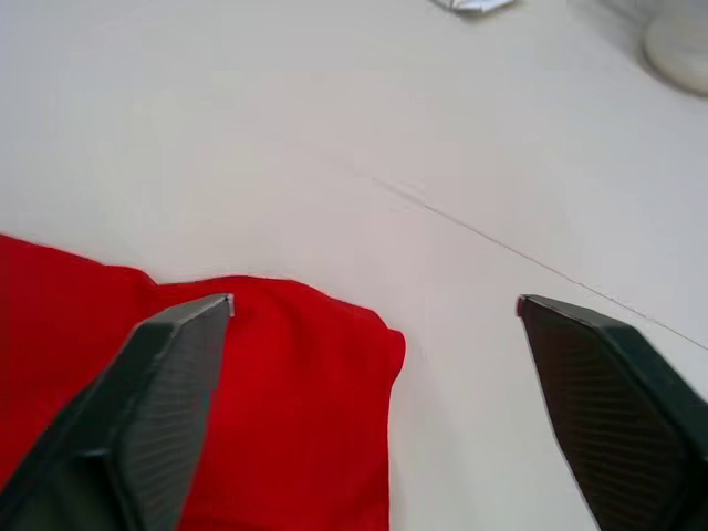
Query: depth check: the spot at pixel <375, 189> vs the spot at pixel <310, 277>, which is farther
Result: spot at pixel <375, 189>
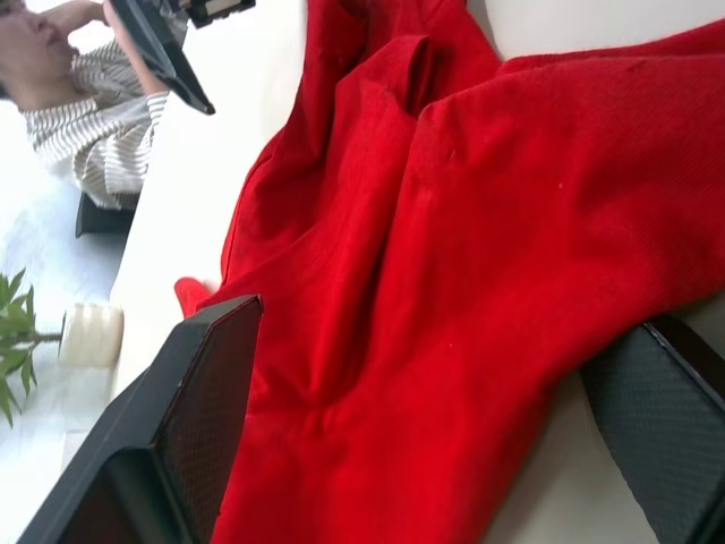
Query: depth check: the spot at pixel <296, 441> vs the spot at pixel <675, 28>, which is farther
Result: spot at pixel <296, 441>
